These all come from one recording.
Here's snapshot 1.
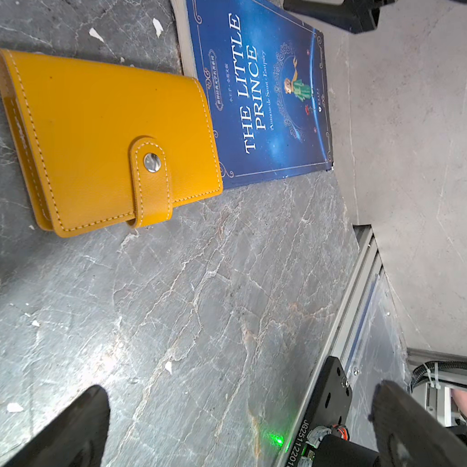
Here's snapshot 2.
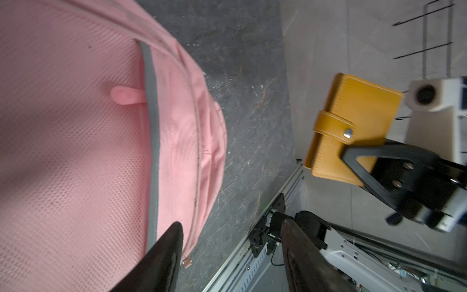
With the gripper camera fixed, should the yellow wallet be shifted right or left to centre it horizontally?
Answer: Left
